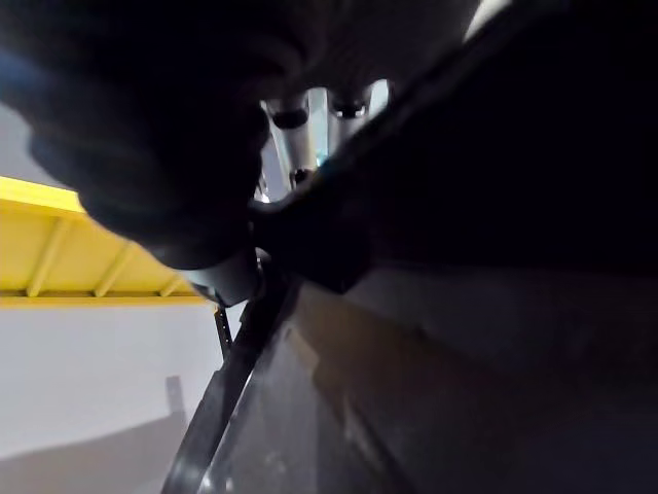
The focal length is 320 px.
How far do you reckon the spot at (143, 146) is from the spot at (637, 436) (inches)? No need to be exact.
7
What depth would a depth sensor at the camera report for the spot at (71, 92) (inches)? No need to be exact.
4
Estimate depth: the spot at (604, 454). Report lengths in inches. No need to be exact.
4
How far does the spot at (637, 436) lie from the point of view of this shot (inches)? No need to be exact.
4
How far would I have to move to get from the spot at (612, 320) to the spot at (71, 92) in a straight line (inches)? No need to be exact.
7
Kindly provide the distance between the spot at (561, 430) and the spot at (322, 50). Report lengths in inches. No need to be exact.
6
